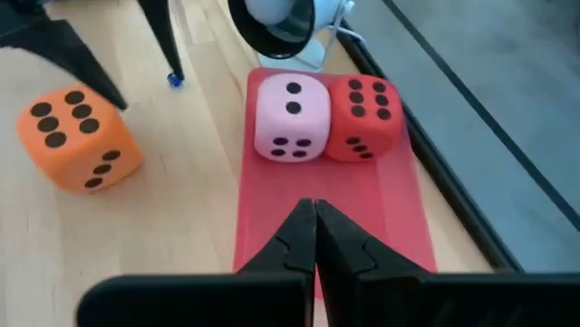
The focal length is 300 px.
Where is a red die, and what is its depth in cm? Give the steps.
Location: (365, 100)
Edges: (362, 160), (368, 75)
Size in the image = sqrt((368 - 362)^2 + (160 - 75)^2) = 85 px
Actual size ≈ 10.1 cm
Distance = focal length * actual size / size in the image = 300 * 10.1 / 85 = 35.6 cm
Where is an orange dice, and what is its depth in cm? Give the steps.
Location: (82, 146)
Edges: (50, 93), (105, 187)
Size in the image = sqrt((105 - 50)^2 + (187 - 93)^2) = 109 px
Actual size ≈ 10.5 cm
Distance = focal length * actual size / size in the image = 300 * 10.5 / 109 = 28.9 cm
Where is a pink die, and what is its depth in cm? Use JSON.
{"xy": [293, 104], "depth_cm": 31.2}
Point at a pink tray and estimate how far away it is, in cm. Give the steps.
Location: (372, 189)
Edges: (242, 169), (415, 170)
Size in the image = sqrt((415 - 242)^2 + (170 - 169)^2) = 173 px
Actual size ≈ 22.4 cm
Distance = focal length * actual size / size in the image = 300 * 22.4 / 173 = 38.8 cm
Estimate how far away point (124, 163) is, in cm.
31.5
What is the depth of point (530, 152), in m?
1.593
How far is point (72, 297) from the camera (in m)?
0.276
